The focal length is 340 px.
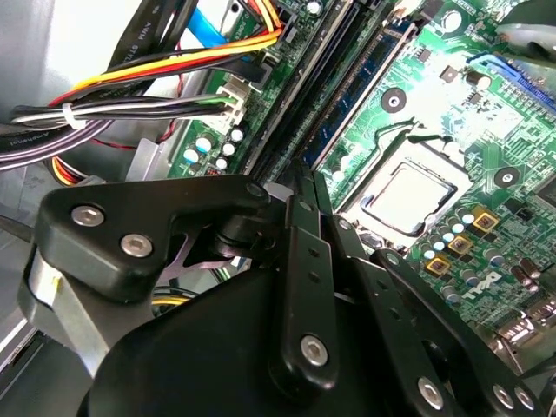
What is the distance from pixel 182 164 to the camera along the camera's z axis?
0.629 ft

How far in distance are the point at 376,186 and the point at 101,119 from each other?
0.13m

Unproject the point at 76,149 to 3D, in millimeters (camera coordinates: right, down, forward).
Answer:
(-121, -34, 207)

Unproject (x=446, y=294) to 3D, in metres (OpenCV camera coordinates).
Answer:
(0.109, 0.056, 0.220)

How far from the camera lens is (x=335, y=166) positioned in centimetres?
18.4

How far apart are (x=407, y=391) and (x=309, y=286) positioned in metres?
0.03

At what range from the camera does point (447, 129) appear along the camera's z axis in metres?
0.17

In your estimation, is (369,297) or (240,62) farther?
(240,62)

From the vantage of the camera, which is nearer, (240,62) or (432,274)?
(240,62)

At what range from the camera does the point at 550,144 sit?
0.555ft

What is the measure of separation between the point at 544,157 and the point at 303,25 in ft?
0.45

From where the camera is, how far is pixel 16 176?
0.15 metres

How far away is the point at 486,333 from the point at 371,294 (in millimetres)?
204

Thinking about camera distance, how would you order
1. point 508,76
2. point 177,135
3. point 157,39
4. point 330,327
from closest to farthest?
point 330,327
point 157,39
point 508,76
point 177,135

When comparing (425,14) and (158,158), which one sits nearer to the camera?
(425,14)

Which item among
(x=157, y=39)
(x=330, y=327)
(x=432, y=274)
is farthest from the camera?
(x=432, y=274)

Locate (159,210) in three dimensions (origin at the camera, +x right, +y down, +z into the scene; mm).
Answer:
(-29, 1, 84)

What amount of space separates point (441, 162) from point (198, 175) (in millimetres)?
129

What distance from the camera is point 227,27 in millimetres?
160

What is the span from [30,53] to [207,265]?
169 mm

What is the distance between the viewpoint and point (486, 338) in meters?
0.24

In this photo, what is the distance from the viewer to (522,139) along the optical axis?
6.63 inches

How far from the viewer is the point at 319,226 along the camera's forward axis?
0.11 meters
